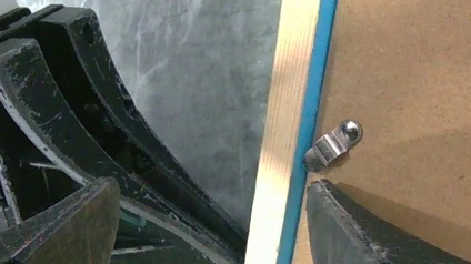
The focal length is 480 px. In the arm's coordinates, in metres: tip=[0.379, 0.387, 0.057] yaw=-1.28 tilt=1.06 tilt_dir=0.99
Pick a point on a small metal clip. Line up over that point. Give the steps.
Small metal clip: at (332, 144)
Spot straight below the gripper: (265, 177)
Error right in the image ≈ 0.024 m
Error up in the image ≈ 0.014 m
Image right, in the arm's axes = (cos(yaw), sin(yaw)) = (cos(-1.28), sin(-1.28)) = (0.287, -0.958)
Image up, in the arm's axes = (-sin(yaw), cos(yaw)) = (0.958, 0.287)
Move = error right · image right + error up · image up = 0.024 · (0.287, -0.958) + 0.014 · (0.958, 0.287) = (0.020, -0.019) m
Goal = tip + move = (0.379, 0.387) + (0.020, -0.019) = (0.399, 0.368) m
Distance to move = √(0.020² + (-0.019)²) = 0.028 m
Lined up before the move (within 0.02 m)? 0.028 ≥ 0.02, so no
